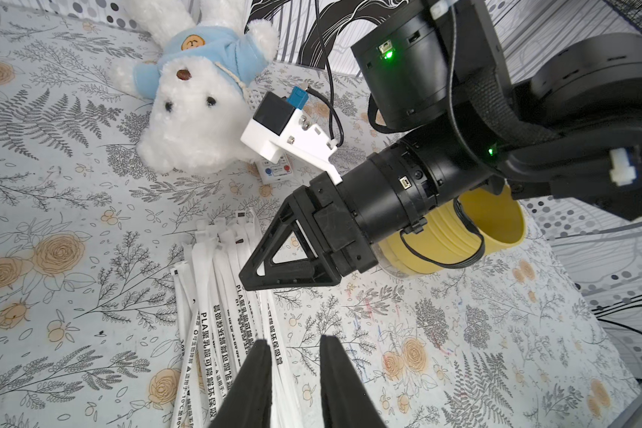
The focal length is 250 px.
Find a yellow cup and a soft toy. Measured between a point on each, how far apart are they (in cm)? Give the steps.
Yellow cup: pixel (444, 242), depth ≈ 28.4 cm
Soft toy: pixel (212, 59), depth ≈ 30.5 cm
Offset across the image ≈ 33.5 cm
Depth offset = 30.5 - 28.4 = 2.1 cm
Total distance = √(offset across the image² + depth offset²) = √(33.5² + 2.1²) = 33.6 cm
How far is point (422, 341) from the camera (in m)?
0.350
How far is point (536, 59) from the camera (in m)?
0.624
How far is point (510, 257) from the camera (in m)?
0.508
